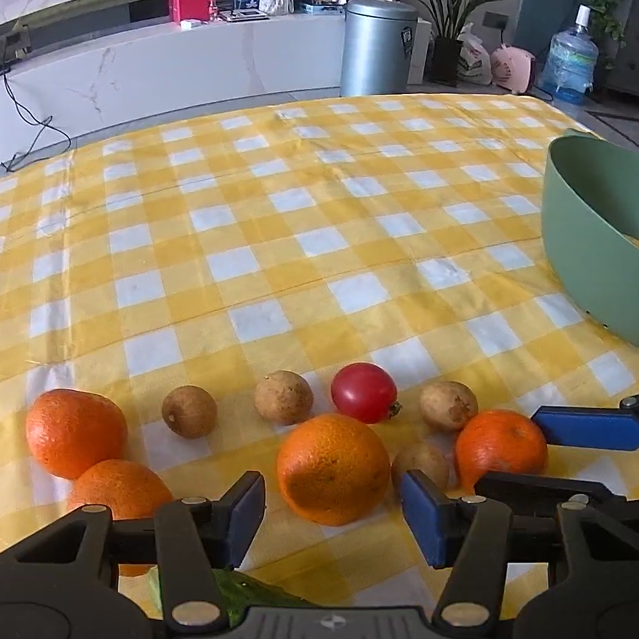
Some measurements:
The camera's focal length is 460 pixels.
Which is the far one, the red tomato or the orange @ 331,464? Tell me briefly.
I'd go with the red tomato.

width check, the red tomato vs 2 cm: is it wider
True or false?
True.

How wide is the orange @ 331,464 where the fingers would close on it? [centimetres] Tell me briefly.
Looks like 4.5 cm.

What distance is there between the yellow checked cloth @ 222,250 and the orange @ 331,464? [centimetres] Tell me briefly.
That's roughly 18.3 cm.

